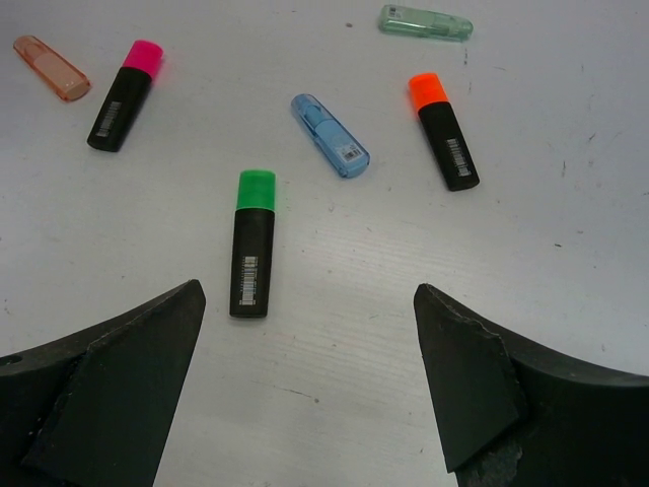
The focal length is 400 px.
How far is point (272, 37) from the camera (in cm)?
36.0
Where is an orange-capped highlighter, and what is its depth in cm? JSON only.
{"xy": [443, 131], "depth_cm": 30.4}
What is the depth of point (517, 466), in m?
0.07
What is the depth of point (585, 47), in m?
0.36
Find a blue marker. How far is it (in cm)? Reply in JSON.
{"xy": [331, 135], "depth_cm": 30.1}
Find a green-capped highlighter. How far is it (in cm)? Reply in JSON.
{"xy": [253, 244], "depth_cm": 26.3}
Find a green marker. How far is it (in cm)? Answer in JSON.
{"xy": [426, 22], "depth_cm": 35.7}
